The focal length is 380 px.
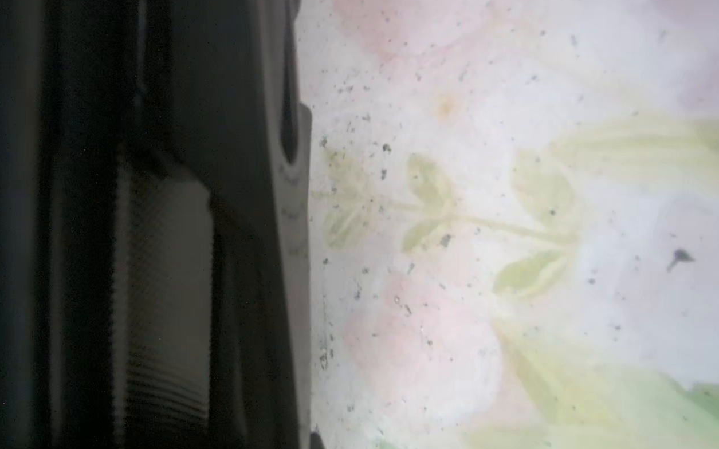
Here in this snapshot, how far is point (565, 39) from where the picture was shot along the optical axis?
153 millimetres

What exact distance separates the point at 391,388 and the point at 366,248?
59 millimetres

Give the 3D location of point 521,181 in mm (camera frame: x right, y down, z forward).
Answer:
(58, -14, 159)

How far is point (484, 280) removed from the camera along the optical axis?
0.164 m

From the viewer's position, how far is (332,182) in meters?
0.169

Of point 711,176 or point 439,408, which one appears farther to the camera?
point 439,408

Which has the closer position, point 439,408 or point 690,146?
point 690,146

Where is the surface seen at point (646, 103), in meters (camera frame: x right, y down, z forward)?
(0.093, -0.037, 0.152)

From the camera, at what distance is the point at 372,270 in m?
0.170

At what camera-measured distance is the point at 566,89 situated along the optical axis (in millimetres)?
154

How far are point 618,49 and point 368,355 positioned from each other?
0.139 m

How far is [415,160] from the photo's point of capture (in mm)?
164

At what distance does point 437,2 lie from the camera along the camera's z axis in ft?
0.516

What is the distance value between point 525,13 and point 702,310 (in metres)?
0.113

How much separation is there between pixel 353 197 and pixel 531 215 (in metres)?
0.067

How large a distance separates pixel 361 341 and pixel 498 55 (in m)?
0.119

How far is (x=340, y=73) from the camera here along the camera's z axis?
16.5 centimetres

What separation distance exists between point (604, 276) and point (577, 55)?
0.074 m

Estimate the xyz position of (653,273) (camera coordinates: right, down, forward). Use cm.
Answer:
(9.9, 1.7, 15.6)

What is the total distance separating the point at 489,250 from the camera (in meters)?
0.163
